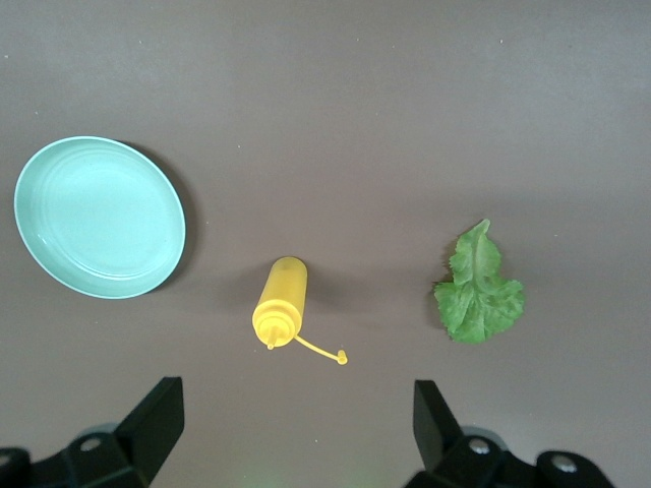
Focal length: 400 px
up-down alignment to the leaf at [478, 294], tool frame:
4.5 centimetres down
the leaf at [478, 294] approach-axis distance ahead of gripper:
34.7 centimetres
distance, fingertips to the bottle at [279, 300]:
21.9 centimetres
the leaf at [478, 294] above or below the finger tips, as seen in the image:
above
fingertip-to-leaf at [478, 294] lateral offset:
21.2 centimetres right
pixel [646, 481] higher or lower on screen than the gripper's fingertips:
lower
